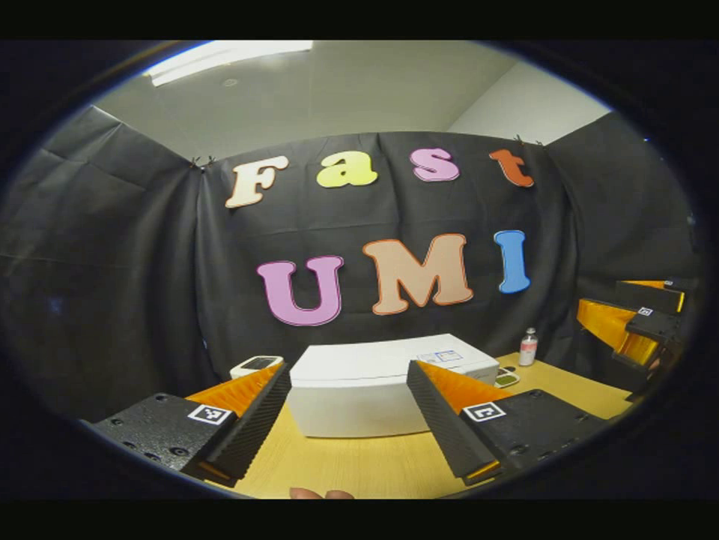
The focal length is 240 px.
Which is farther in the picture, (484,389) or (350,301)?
(350,301)

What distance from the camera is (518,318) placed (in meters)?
0.704

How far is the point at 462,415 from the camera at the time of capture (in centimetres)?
6.8

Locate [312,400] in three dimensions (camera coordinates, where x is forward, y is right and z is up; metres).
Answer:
(0.335, -0.075, -0.245)

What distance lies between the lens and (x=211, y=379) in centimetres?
74.9

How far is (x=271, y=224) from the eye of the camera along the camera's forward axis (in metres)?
0.777

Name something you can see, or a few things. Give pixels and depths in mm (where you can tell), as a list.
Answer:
- small bottle (528, 349): 565 mm
- table (345, 465)
- white microwave (353, 390): 336 mm

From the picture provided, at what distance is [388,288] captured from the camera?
749 millimetres

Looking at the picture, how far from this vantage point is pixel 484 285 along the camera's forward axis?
28.75 inches

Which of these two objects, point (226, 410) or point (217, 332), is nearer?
point (226, 410)

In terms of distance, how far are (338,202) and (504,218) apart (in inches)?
23.73

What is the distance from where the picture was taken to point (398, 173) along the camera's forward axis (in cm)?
77.7

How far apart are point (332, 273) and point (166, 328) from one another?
2.146 feet

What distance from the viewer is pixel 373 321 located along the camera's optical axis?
2.454 ft

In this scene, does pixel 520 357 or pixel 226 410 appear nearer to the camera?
pixel 226 410

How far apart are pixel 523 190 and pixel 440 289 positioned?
590 mm

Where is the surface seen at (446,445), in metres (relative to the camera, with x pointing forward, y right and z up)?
(0.067, 0.037, -0.080)

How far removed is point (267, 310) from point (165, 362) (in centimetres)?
47.1
